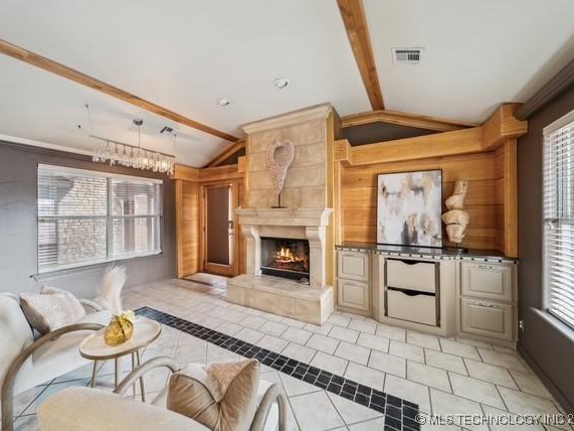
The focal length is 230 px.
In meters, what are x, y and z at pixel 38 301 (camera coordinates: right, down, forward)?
(-2.00, 0.69, 1.76)

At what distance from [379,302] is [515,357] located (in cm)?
126

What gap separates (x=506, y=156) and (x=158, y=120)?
4.36 meters

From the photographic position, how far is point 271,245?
3960mm

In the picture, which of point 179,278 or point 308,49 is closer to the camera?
point 308,49

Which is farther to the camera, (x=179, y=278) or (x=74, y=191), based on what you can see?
(x=179, y=278)

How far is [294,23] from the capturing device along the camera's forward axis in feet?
6.34

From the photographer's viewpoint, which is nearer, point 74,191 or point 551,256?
point 551,256

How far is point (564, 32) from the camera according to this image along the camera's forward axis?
160cm

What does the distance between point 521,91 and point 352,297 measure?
2801mm

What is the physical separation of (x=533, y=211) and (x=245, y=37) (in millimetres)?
3081

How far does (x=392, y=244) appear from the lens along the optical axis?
3379 millimetres

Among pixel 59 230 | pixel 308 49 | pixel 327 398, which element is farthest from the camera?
pixel 59 230

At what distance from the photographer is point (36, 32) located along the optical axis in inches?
69.5

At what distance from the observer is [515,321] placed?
251 cm

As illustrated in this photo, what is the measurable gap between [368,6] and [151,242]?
500cm

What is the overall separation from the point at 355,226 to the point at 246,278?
75.7 inches

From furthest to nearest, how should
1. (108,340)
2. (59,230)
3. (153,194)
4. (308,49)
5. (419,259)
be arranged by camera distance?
1. (153,194)
2. (59,230)
3. (419,259)
4. (308,49)
5. (108,340)

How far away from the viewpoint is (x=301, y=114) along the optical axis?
332cm

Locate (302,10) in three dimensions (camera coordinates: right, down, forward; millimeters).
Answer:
(107, -1594, 1814)

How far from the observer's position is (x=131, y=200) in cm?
437

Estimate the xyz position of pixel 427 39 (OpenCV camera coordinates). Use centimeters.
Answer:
(111, -139, 190)

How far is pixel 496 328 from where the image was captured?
256 centimetres
